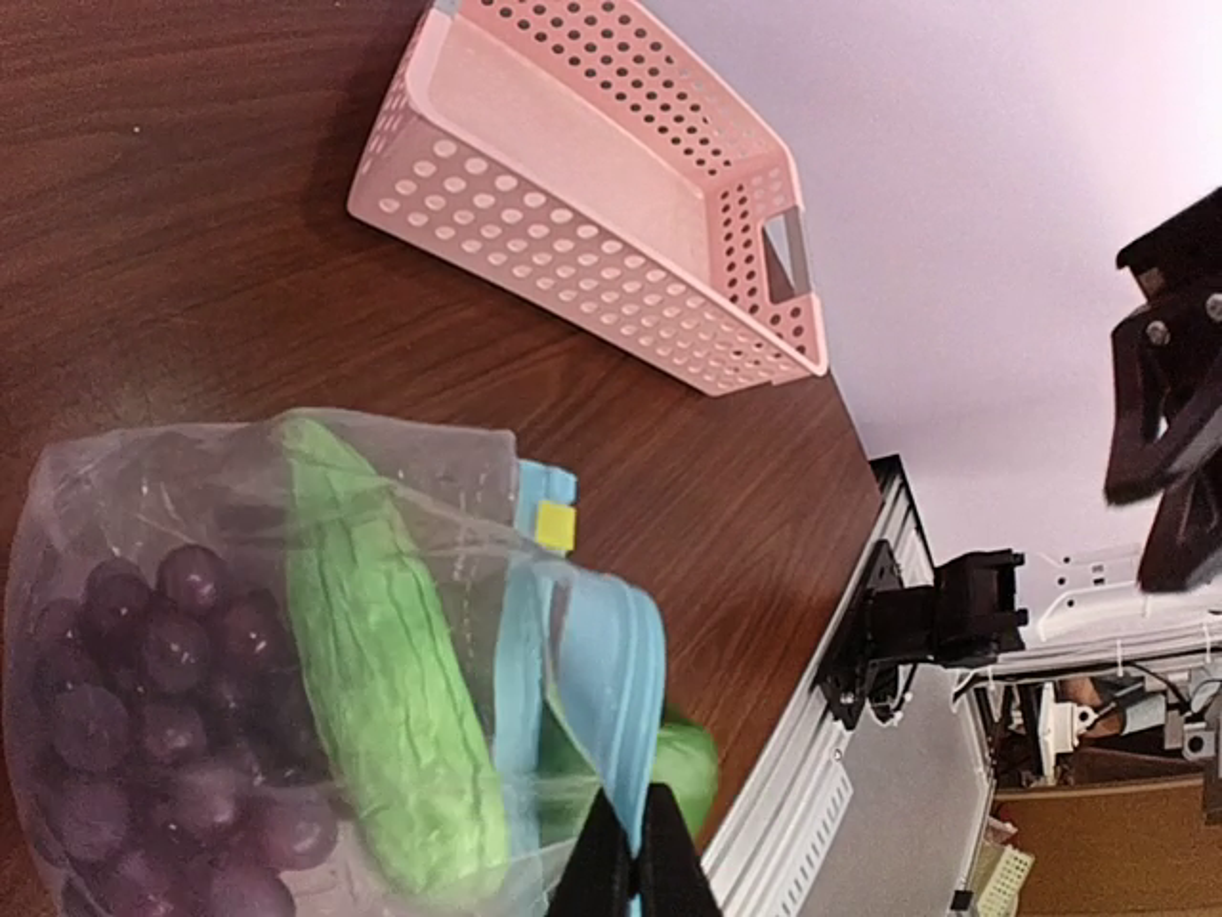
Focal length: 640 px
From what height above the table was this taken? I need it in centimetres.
23.7
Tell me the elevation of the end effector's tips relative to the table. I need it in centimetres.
16.5
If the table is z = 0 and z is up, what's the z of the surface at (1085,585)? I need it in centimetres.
20.3
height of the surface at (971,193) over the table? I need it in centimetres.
18.8
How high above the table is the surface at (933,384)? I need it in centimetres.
7.8
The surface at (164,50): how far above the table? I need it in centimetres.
0.0
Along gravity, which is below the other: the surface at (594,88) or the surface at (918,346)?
surface at (594,88)
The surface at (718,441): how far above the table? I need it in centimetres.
0.0
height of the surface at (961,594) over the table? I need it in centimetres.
10.5
